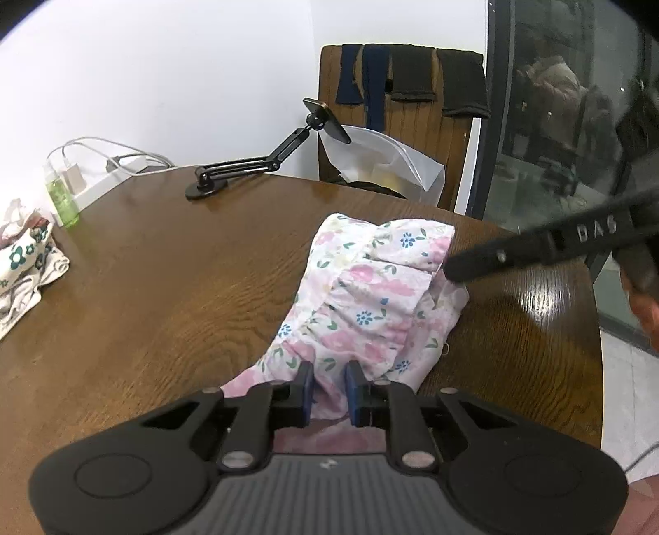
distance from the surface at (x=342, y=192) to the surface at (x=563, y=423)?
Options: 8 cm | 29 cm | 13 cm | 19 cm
29 cm
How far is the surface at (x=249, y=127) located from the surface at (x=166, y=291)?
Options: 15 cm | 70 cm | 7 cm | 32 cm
70 cm
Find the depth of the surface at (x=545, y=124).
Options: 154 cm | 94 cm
154 cm
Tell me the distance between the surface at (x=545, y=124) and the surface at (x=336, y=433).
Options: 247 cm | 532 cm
247 cm
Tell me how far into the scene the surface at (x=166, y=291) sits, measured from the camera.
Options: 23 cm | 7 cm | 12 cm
23 cm
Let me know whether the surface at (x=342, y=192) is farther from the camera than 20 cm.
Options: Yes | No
Yes
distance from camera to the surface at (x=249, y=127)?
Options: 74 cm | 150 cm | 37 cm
74 cm
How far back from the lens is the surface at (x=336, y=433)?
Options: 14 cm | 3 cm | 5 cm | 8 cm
14 cm
